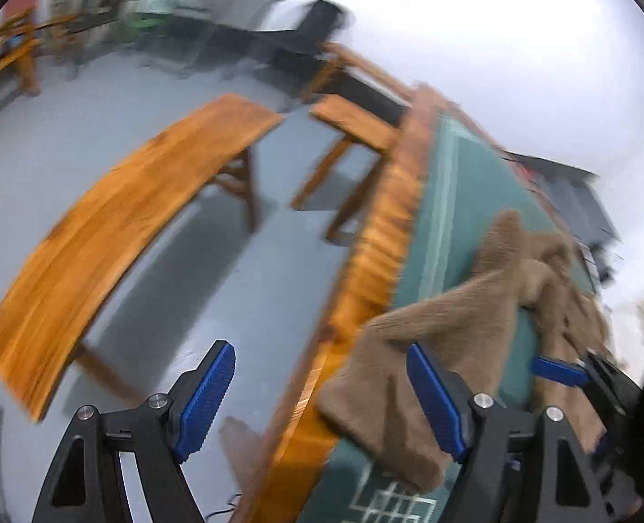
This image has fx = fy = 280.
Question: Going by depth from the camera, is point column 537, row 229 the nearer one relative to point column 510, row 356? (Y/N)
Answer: N.

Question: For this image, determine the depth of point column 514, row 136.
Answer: Roughly 1.598 m.

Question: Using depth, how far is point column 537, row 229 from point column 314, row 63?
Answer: Roughly 1.908 m.

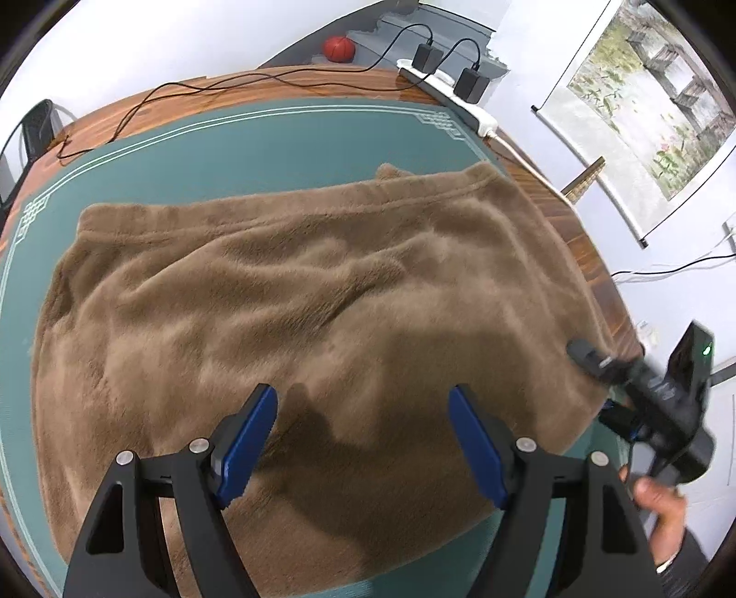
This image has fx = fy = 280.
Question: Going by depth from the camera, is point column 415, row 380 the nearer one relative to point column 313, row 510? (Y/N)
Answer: N.

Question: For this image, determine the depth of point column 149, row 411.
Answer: Roughly 0.113 m.

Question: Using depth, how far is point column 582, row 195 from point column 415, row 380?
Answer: Roughly 1.338 m.

